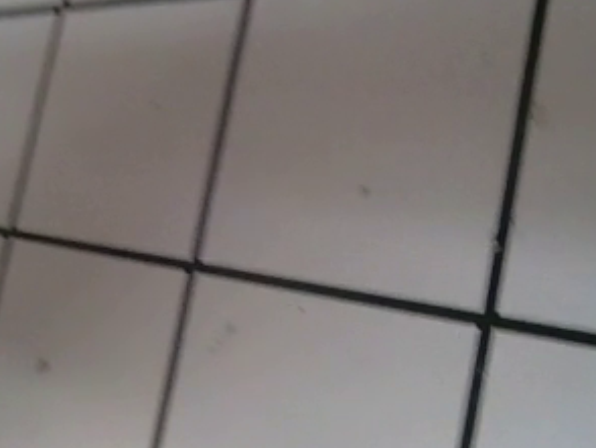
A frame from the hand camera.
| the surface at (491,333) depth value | 8.7in |
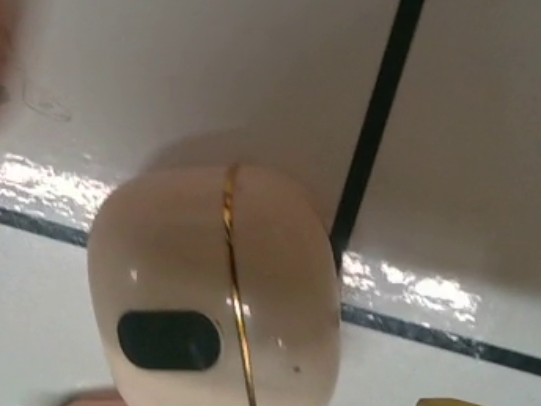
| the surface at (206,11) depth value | 4.3in |
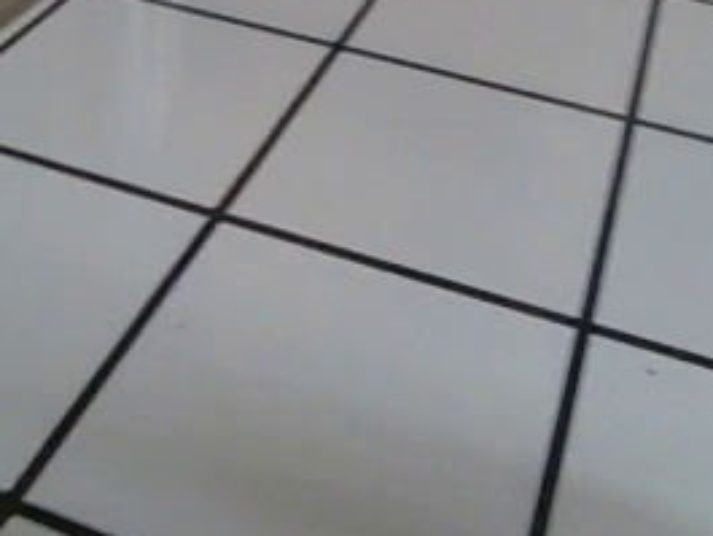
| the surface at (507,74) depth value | 14.1in |
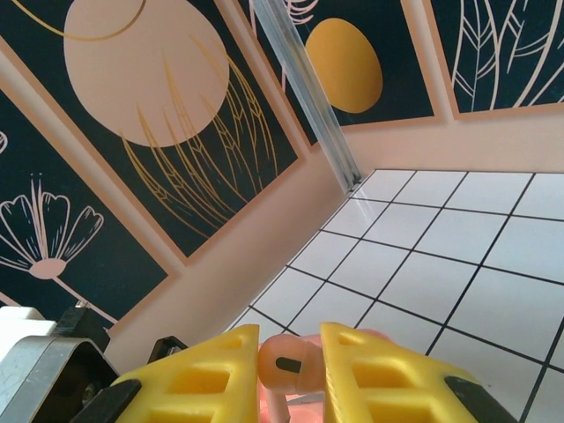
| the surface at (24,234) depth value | 18.6in |
